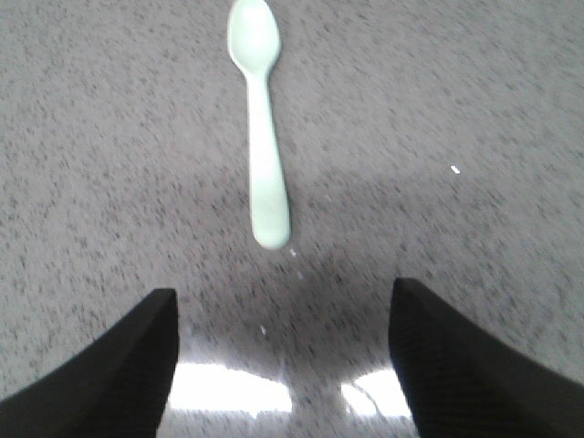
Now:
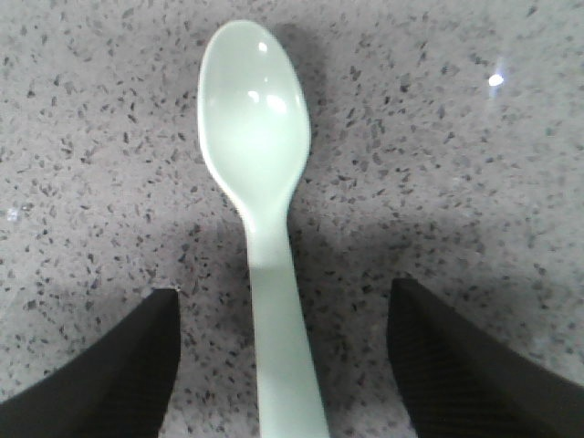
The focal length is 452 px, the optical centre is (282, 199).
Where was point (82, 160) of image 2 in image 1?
[173, 60]
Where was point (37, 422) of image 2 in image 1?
on the gripper
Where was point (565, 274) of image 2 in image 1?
[411, 115]
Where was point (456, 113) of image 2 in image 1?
[357, 42]
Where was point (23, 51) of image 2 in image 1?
[151, 13]
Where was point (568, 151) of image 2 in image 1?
[413, 59]
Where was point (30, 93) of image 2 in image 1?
[152, 31]
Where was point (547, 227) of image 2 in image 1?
[402, 93]
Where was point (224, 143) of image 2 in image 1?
[242, 46]
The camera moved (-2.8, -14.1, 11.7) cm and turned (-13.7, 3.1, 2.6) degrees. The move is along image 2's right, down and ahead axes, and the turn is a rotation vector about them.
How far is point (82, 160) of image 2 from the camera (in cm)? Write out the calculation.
Same point in image 1: (173, 60)
Lens distortion: small
Corrected for the turn = (173, 60) rotated by (13.7, -3.1, -2.6) degrees = (123, -67)
Parallax in y = -67 - 160 = -227 px
Pixels from centre = -67 - 199 = -266 px
Depth = (focal length * move down - pixels from centre * move ahead) / parallax = (452 * (-14.1) - (-266) * 11.7) / (-227) = (-6373.2 - (-3112.2)) / (-227) = -3261 / (-227) = 14.4 cm
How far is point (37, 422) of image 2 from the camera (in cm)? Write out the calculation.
Same point in image 1: it moves with the camera, so can't triangulate
Estimated depth: about 6.2 cm
